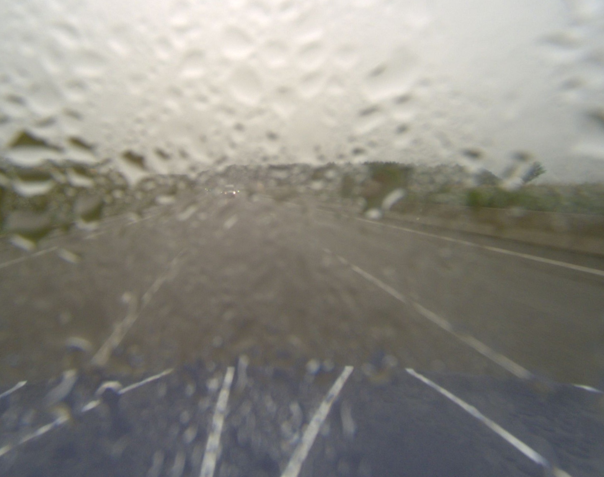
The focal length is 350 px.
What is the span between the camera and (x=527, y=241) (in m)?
9.83

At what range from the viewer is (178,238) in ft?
38.3

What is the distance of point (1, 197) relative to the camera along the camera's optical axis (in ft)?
50.7

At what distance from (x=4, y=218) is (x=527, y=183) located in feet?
160

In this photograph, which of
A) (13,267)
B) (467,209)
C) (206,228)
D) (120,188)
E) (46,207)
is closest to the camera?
(13,267)

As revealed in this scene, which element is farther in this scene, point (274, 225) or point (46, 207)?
point (46, 207)

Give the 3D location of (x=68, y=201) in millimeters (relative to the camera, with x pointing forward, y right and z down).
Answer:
(21907, -16674, -2437)

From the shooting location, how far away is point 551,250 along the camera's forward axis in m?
9.12

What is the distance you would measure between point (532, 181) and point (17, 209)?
44.1 m

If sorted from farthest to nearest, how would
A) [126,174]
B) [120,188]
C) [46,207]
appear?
[126,174], [120,188], [46,207]

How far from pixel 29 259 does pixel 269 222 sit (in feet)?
33.7

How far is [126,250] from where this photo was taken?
9.24 meters

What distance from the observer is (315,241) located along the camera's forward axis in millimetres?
10984

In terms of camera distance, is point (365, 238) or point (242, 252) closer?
point (242, 252)

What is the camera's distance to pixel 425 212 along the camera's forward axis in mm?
14353

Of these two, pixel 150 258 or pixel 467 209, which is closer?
pixel 150 258

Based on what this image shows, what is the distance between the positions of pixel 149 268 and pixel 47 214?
16.8m

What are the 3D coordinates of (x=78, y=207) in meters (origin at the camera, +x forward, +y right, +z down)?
(23.05, -16.65, -2.14)

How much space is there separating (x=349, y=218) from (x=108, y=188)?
2781cm

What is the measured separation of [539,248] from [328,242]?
4808 millimetres

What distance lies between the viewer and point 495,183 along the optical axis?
139 feet

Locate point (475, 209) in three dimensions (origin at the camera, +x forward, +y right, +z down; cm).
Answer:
(1239, 529, -101)

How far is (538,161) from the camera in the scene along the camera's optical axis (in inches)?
1687
